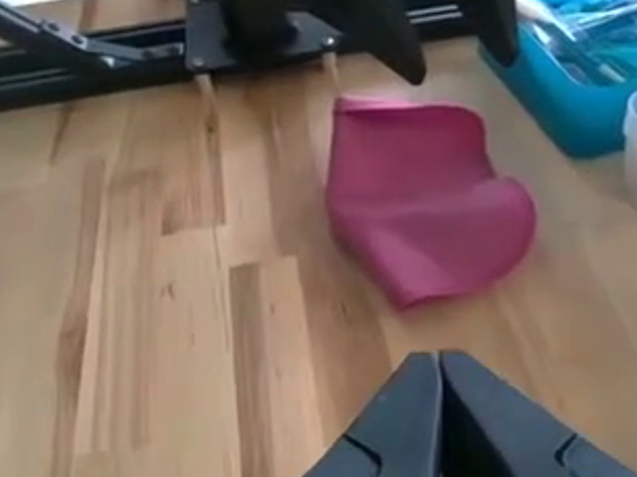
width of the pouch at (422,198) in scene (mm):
135
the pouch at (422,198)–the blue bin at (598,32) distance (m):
0.196
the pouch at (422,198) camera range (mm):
435
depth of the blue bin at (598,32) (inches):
19.6
